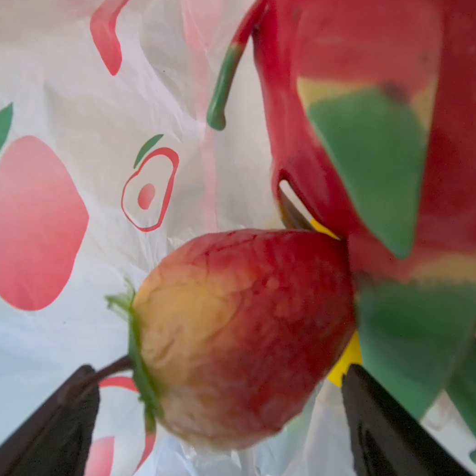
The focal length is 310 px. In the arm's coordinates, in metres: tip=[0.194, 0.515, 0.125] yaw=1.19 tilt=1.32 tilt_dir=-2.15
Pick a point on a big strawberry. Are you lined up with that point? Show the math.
Big strawberry: at (239, 310)
Spot straight below the gripper: (214, 381)
Gap right in the picture: about 0.004 m
Gap up in the picture: about 0.025 m
Picture right, in the arm's axes = (cos(yaw), sin(yaw)) = (cos(1.19), sin(1.19)) = (0.372, 0.928)
Picture up, in the arm's axes = (-sin(yaw), cos(yaw)) = (-0.928, 0.372)
Move = gap right * picture right + gap up * picture up = 0.004 * (0.372, 0.928) + 0.025 * (-0.928, 0.372) = (-0.022, 0.013) m
Target = tip + move = (0.194, 0.515) + (-0.022, 0.013) = (0.172, 0.528) m
Distance to move = sqrt((-0.022)^2 + 0.013^2) = 0.026 m
Lined up (within 0.02 m)? 0.026 >= 0.02, so no
